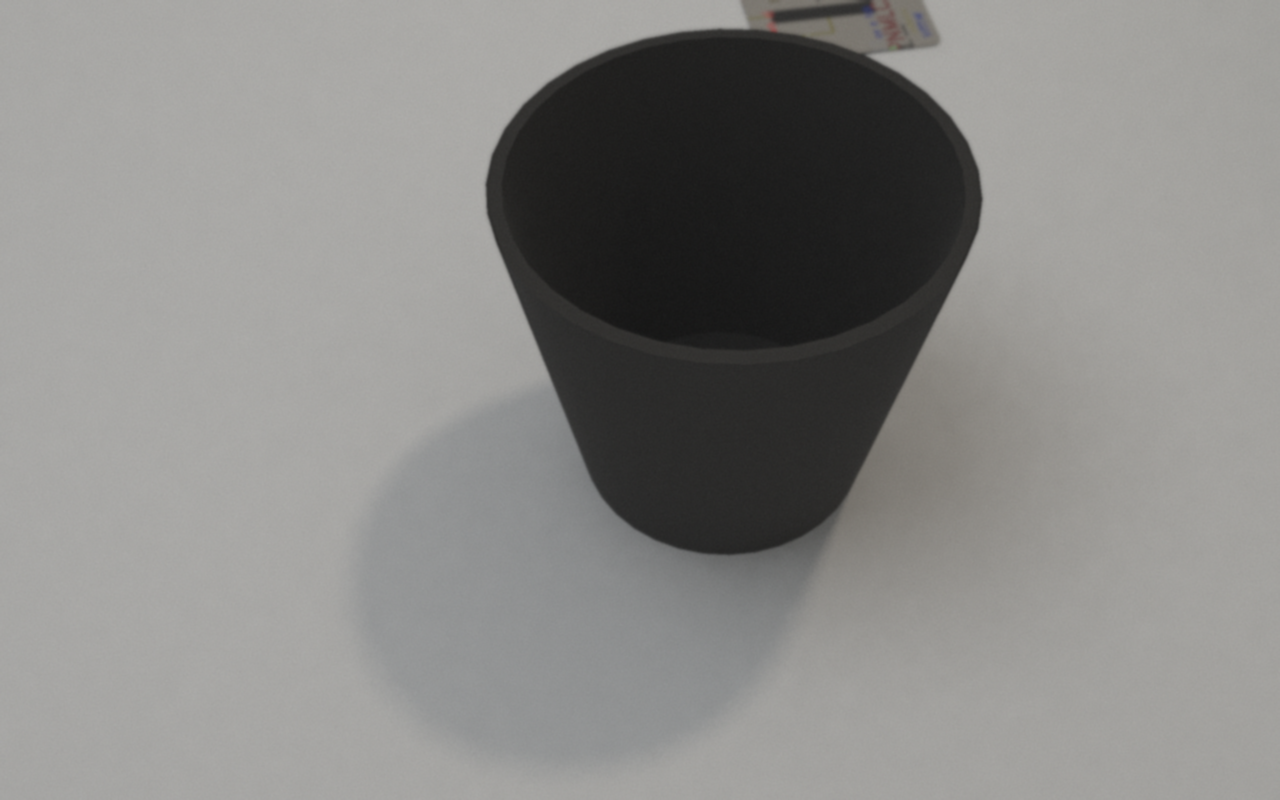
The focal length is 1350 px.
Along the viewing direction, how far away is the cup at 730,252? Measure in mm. approximately 308mm
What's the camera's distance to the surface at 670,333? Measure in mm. approximately 320mm
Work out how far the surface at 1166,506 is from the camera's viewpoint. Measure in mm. approximately 293mm
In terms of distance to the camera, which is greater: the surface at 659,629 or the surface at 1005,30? the surface at 1005,30
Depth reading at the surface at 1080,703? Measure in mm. approximately 265mm
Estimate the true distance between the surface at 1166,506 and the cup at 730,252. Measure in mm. approximately 110mm
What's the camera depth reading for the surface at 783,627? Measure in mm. approximately 277mm
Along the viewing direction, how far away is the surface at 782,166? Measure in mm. approximately 290mm
